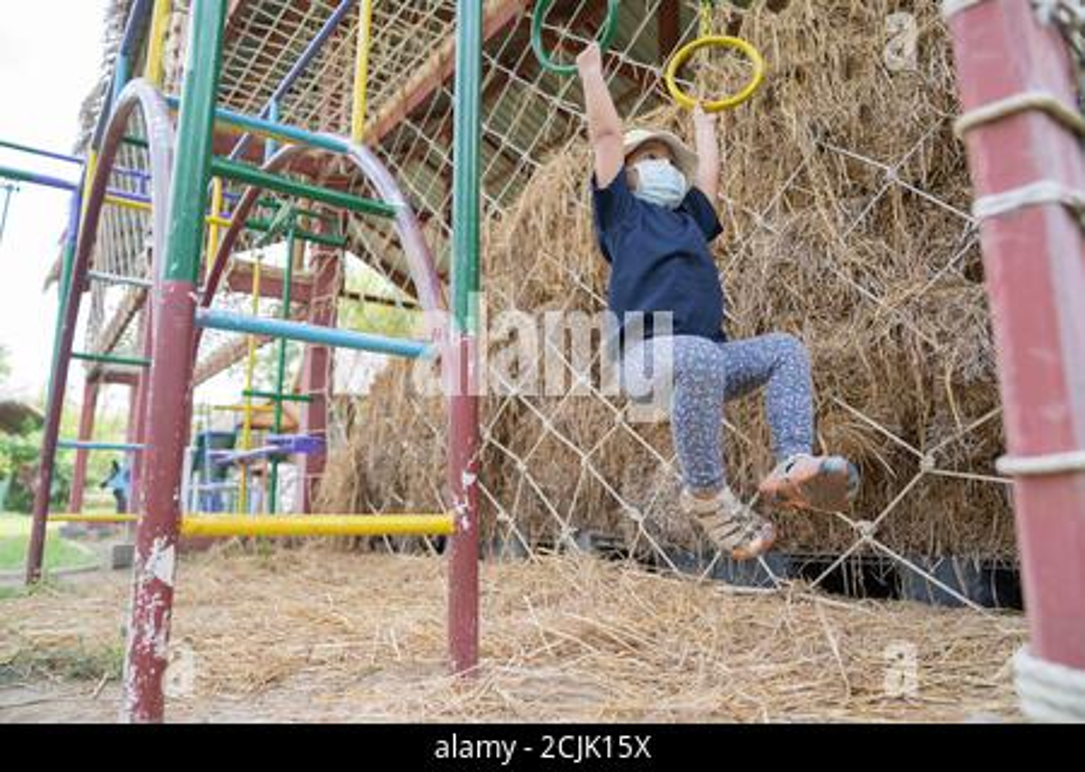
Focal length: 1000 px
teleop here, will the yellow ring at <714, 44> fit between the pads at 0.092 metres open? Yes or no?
no
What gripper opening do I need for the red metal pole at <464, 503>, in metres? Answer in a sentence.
A grasp on the red metal pole at <464, 503> requires a jaw opening of about 0.04 metres.
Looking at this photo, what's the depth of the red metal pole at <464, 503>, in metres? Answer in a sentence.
The camera is separated from the red metal pole at <464, 503> by 1.71 metres.
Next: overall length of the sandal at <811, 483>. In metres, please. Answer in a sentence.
In real life, the sandal at <811, 483> is about 0.16 metres long.
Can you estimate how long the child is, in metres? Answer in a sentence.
The estimate for the length of the child is 0.97 metres.
